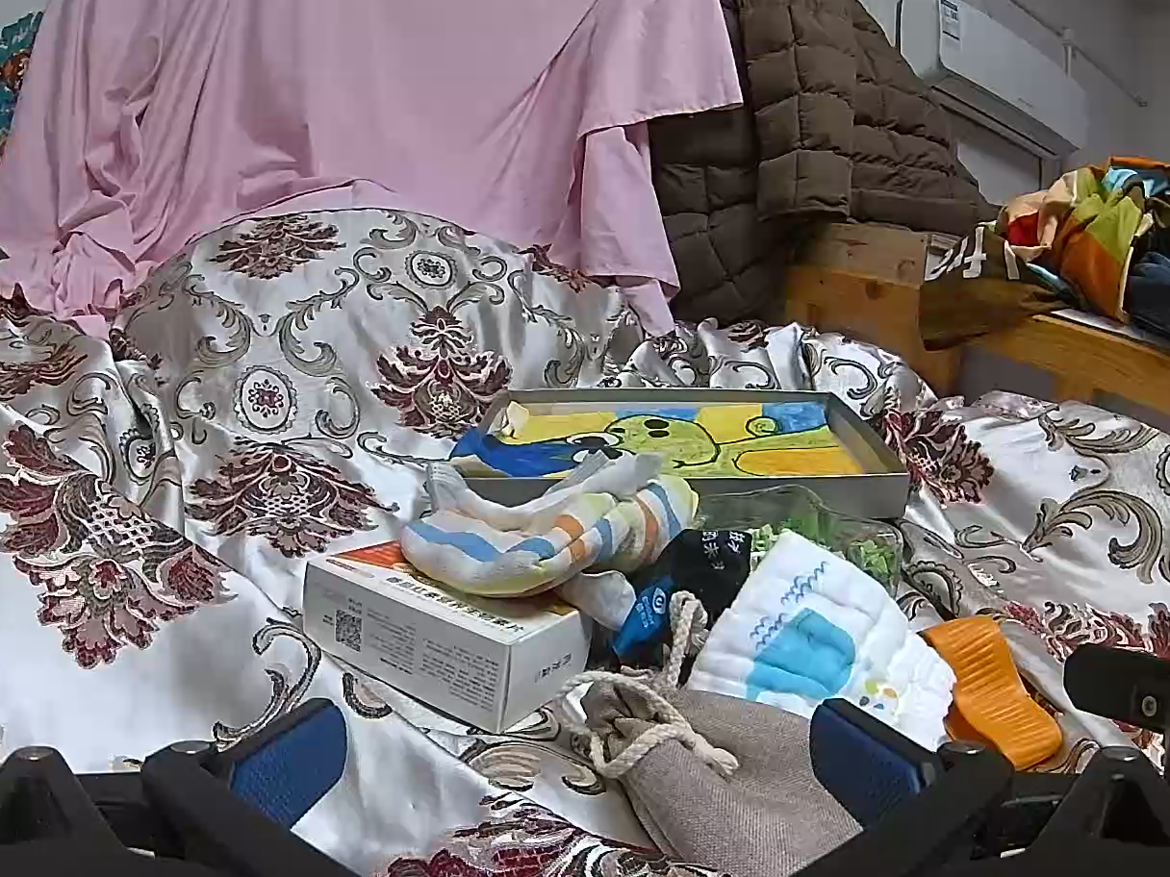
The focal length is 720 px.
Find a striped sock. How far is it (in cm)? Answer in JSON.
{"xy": [551, 534], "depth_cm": 30.7}
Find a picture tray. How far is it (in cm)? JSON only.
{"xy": [696, 447], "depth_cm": 66.6}
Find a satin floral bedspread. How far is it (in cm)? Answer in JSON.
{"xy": [205, 409], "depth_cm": 59.8}
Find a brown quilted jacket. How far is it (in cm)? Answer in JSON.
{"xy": [811, 120], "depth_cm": 81.1}
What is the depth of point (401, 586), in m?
0.327
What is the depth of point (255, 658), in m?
0.263
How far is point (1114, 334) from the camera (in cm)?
53.6
